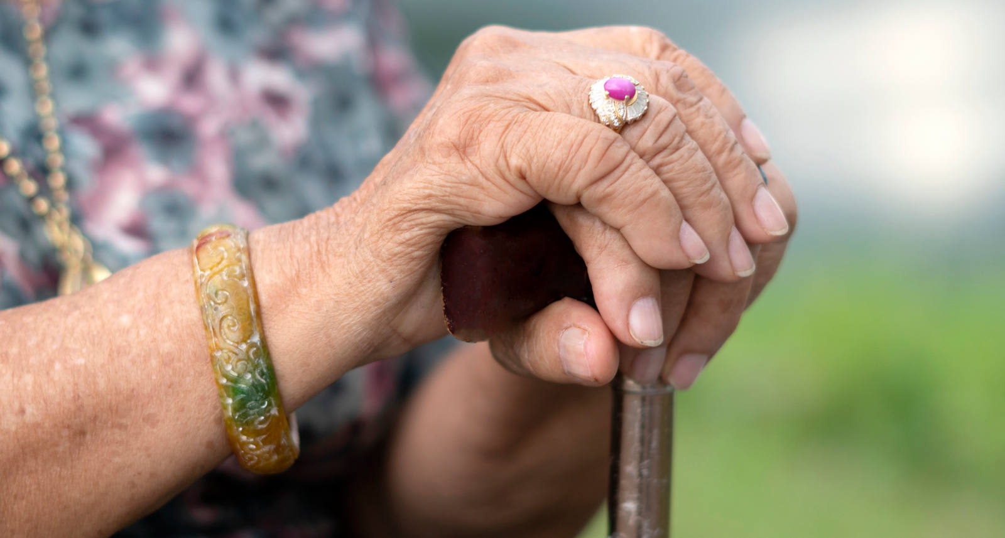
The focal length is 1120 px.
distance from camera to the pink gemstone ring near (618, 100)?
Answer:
31 centimetres.
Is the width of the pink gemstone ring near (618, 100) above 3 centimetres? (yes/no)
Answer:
No.
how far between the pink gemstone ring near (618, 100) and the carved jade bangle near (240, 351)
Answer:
13 centimetres.
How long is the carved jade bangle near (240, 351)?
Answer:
7 centimetres.
